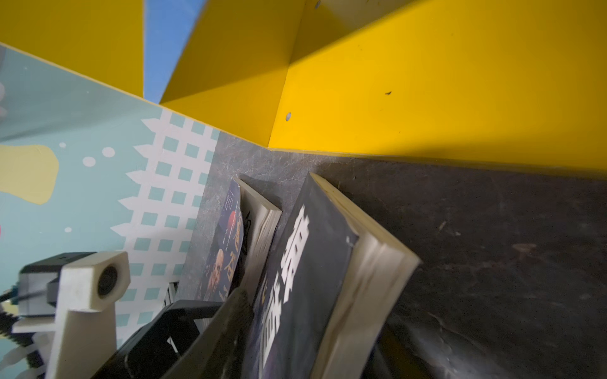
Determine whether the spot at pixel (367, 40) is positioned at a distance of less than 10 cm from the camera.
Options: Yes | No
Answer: No
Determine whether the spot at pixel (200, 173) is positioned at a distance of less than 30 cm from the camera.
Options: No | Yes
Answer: No
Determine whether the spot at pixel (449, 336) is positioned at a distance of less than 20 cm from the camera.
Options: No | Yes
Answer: Yes
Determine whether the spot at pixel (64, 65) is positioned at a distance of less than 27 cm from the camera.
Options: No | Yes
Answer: Yes
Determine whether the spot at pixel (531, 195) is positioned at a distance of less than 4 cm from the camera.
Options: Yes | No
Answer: No
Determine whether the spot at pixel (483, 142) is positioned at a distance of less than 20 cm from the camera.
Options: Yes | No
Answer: Yes
